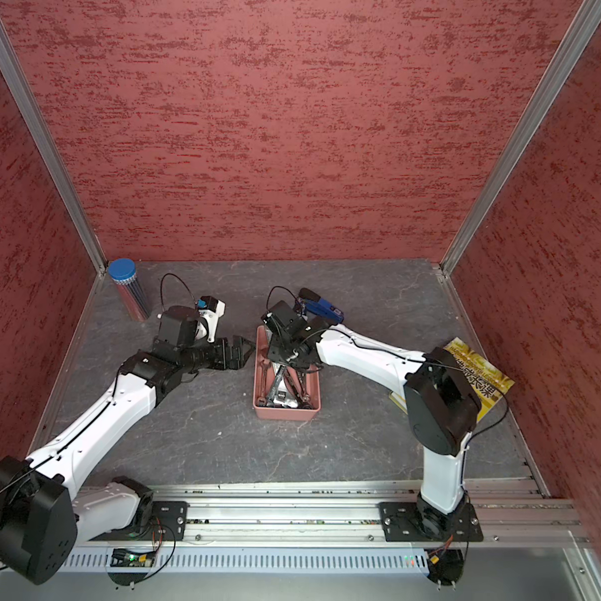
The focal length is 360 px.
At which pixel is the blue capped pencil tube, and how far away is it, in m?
(122, 272), 0.937 m
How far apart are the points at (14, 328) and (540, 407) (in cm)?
125.3
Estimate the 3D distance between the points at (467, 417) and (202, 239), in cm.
91.0
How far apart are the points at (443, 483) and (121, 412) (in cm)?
52.4
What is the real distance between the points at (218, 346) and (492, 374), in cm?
72.8
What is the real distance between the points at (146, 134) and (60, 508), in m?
0.831
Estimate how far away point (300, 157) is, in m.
0.966
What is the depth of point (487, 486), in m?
0.826
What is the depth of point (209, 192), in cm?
105.2
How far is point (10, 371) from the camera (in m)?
0.820
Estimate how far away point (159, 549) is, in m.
0.720
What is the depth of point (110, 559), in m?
0.725
